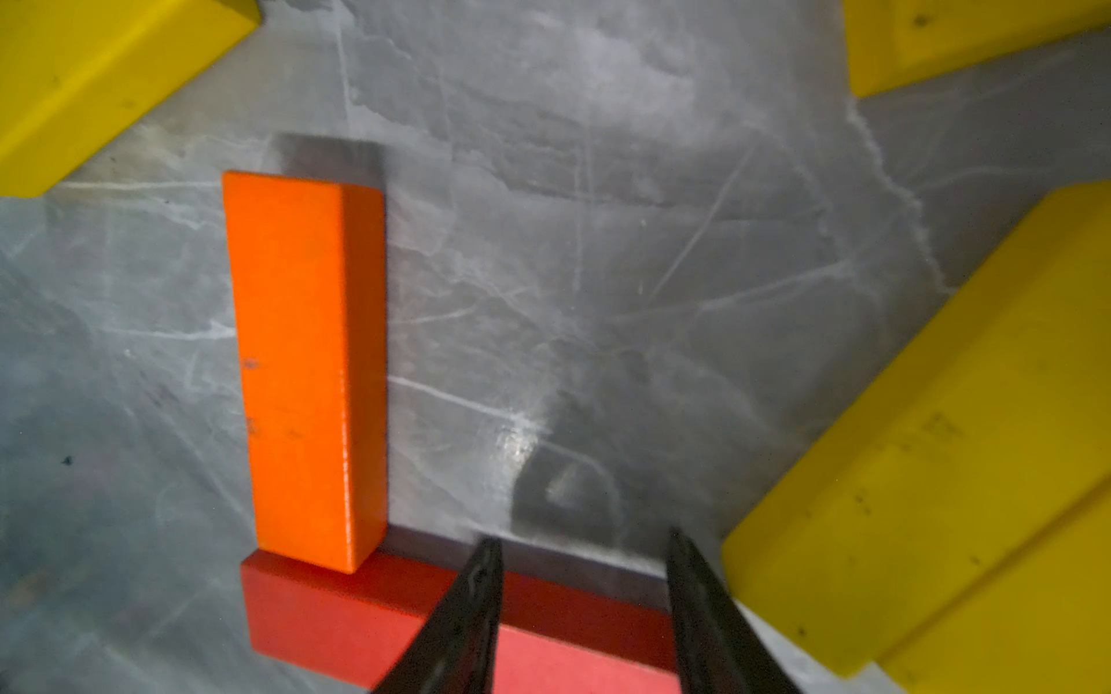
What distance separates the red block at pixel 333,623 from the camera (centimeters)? 10.4
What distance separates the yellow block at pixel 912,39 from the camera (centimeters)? 5.7
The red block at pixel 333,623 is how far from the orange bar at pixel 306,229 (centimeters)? 9.5
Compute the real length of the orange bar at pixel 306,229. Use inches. 3.5
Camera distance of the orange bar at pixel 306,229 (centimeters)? 8.1
